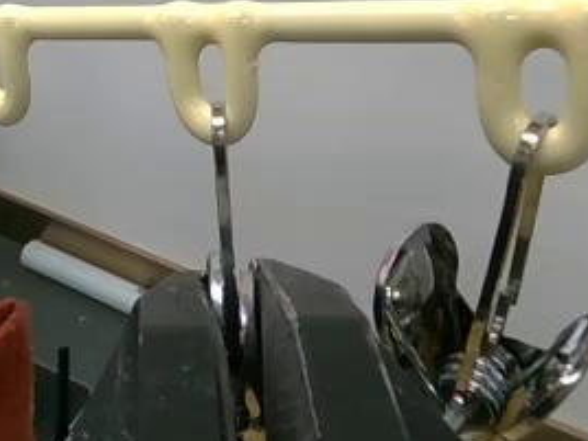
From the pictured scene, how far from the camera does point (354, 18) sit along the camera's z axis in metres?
0.094

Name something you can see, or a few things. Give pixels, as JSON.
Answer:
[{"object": "clip hanger", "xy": [334, 16]}]

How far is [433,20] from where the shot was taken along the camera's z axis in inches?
3.56

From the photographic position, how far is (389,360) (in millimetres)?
81

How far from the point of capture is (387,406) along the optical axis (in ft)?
0.240

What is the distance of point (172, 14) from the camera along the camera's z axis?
93mm

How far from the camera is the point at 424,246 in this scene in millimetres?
136

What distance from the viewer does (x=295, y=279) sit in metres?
0.097
